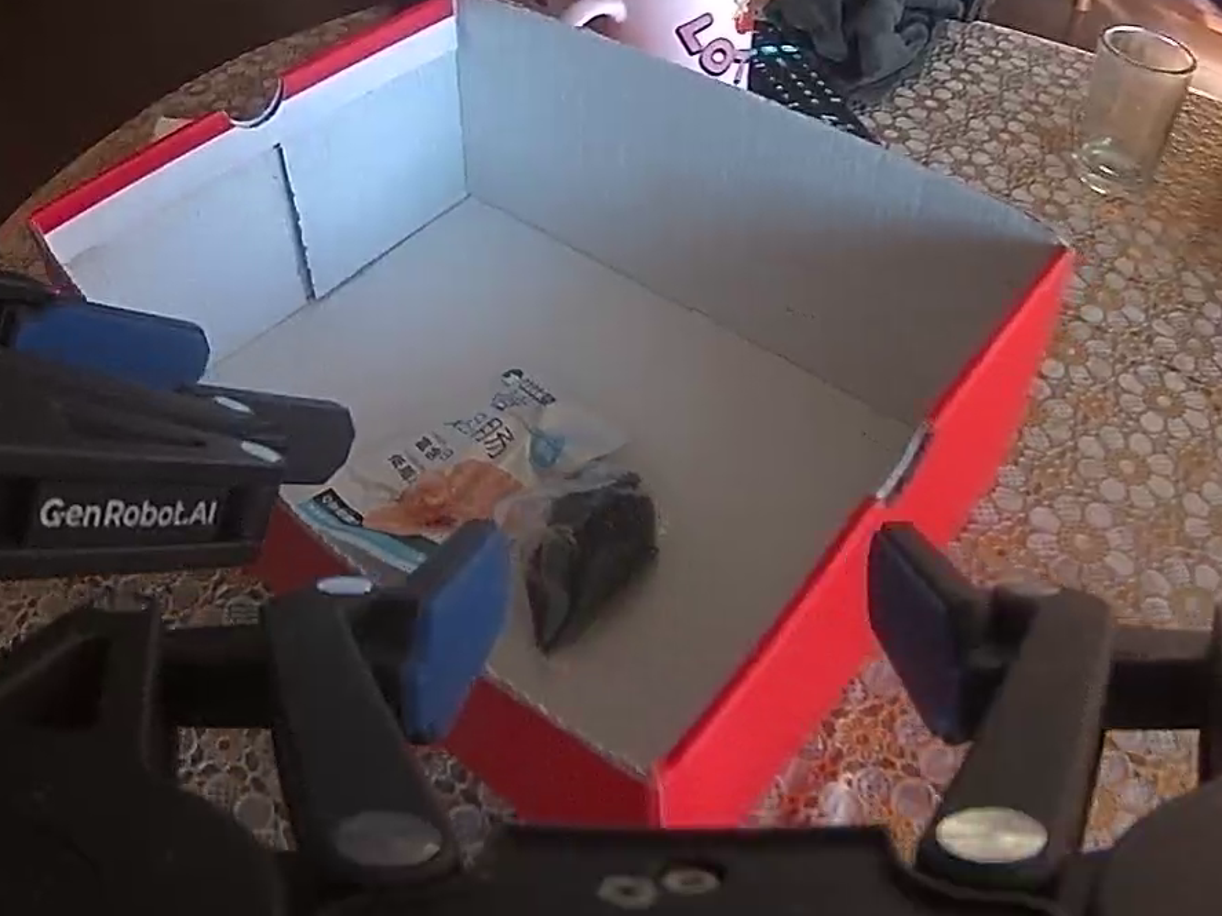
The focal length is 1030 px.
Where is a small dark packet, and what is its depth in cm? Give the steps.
Position in the image: (595, 540)
Edge pixels: (530, 604), (644, 490)
Span in pixels = sqrt((644 - 530)**2 + (604 - 490)**2) = 161 px
Real span ~ 5.1 cm
Distance = focal length * real span / span in pixels = 1030 * 5.1 / 161 = 32.6 cm
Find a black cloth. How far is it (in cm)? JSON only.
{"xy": [871, 18], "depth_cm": 56.3}
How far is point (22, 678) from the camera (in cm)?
6.9
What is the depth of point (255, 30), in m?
1.709
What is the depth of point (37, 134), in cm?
149.9
